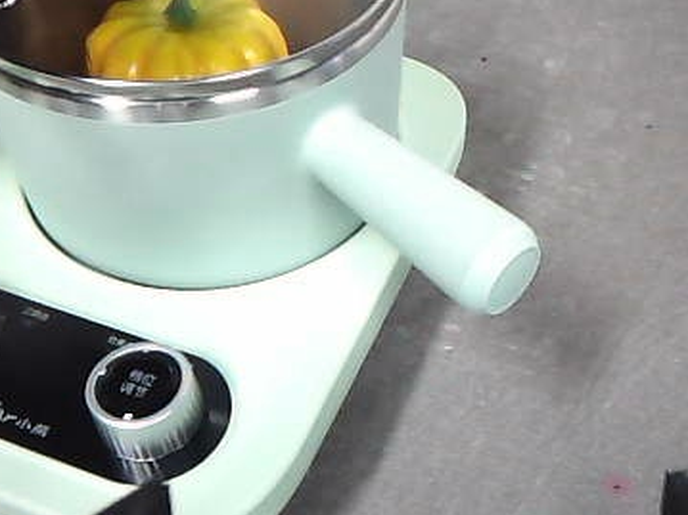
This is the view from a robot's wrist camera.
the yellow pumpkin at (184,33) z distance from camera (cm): 34.4
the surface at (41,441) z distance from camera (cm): 28.4
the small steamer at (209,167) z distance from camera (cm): 28.2
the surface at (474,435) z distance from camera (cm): 34.5
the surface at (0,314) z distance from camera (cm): 31.9
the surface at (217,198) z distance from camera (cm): 29.3
